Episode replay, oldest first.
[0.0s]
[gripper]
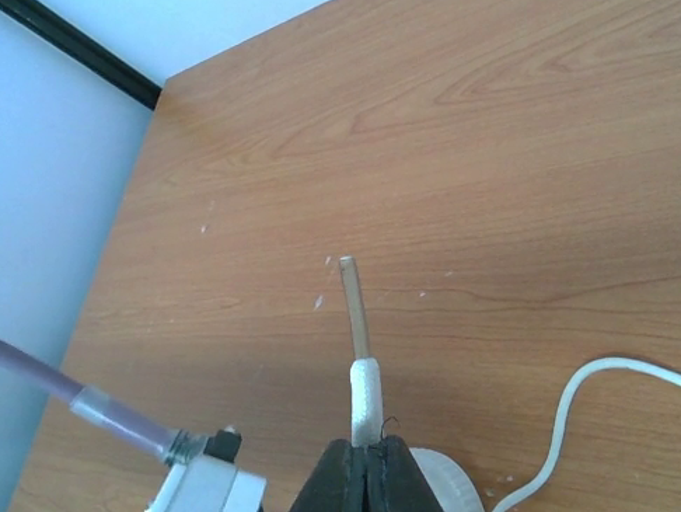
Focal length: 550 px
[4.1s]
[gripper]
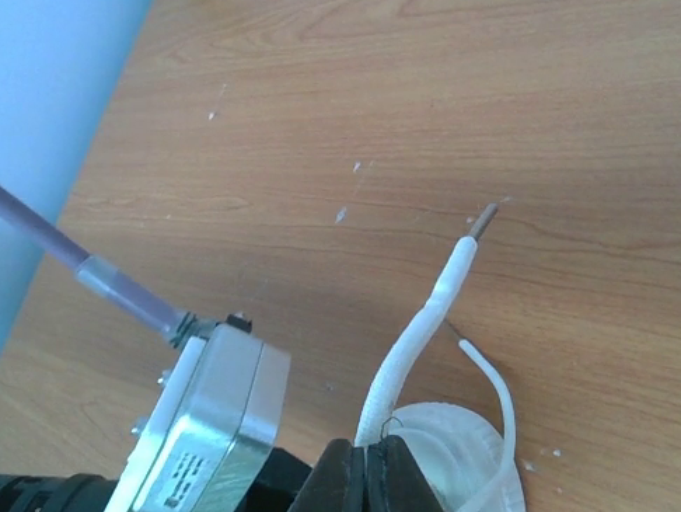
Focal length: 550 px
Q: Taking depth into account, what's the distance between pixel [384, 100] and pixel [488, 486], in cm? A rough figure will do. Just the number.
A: 28
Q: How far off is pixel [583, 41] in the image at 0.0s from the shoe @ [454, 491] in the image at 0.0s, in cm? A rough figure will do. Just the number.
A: 33
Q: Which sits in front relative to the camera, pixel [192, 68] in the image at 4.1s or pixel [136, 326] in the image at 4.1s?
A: pixel [136, 326] in the image at 4.1s
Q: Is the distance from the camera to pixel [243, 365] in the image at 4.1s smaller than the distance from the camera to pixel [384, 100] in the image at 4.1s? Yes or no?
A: Yes
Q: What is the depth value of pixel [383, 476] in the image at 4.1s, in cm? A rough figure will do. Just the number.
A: 7
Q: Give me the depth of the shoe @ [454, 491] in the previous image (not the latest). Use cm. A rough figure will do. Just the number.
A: 31
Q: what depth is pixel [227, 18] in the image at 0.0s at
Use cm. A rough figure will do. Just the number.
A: 73
